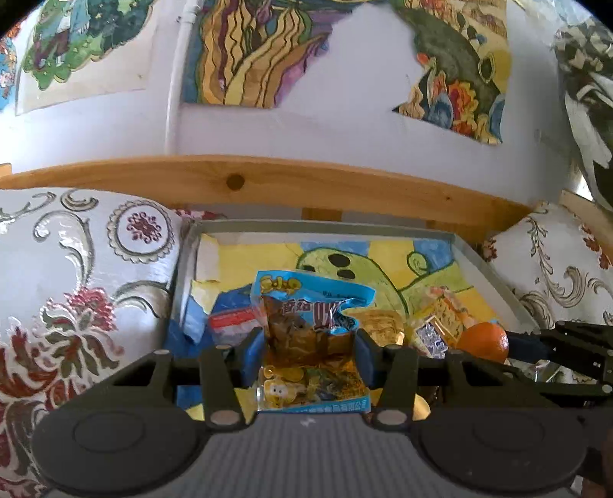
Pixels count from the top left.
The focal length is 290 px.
The wooden rail near column 268, row 180 lies at roughly 304 millimeters from the camera.
The grey tray near column 494, row 276 has a depth from the camera of 303 millimeters.
The range from the camera to point column 432, row 40 is 302 millimeters.
Going straight from the wooden rail near column 268, row 180 to point column 295, row 298 covers 190 millimeters.
Point column 240, row 122 and the grey tray near column 494, row 276 are 380 millimeters apart.
